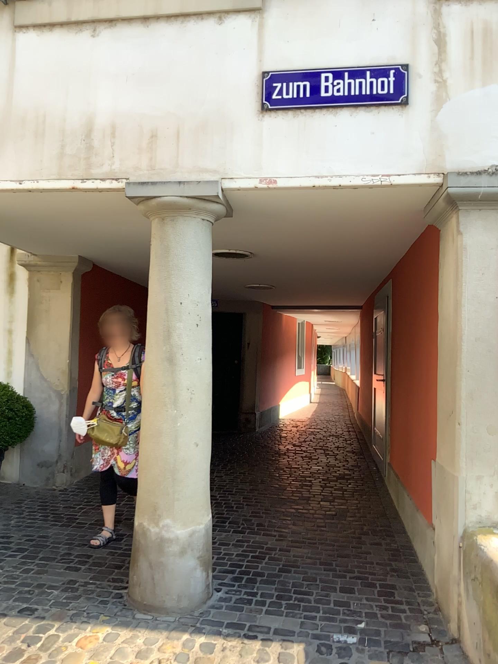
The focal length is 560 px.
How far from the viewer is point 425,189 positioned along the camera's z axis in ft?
9.38

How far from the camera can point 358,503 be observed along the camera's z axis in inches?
189

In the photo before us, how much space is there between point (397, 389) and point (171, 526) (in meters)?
2.74

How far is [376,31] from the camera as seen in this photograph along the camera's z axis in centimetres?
284

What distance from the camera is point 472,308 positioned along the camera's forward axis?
8.80 ft

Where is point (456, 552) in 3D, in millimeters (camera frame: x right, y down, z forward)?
(983, 1059, 2648)

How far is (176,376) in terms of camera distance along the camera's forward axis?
291 cm

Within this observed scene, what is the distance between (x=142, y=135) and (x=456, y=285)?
182 centimetres

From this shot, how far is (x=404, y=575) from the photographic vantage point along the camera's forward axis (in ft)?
11.1

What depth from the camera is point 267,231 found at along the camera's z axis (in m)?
3.84

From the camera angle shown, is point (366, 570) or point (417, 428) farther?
point (417, 428)

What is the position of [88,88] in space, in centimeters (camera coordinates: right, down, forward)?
(-89, -133, 306)

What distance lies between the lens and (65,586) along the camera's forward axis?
10.2 feet

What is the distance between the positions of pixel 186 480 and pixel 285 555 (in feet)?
3.81

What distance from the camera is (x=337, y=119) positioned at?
285 centimetres

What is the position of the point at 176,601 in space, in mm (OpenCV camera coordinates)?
(-375, 1383, 2832)

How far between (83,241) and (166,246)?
1.56 metres

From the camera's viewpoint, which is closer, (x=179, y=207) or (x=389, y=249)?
(x=179, y=207)

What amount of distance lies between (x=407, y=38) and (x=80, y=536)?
363 centimetres

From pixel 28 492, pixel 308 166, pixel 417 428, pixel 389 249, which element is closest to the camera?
pixel 308 166

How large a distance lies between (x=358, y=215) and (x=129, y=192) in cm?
140

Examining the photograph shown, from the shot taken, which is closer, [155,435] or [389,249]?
[155,435]

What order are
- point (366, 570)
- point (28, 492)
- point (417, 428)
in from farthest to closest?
1. point (28, 492)
2. point (417, 428)
3. point (366, 570)
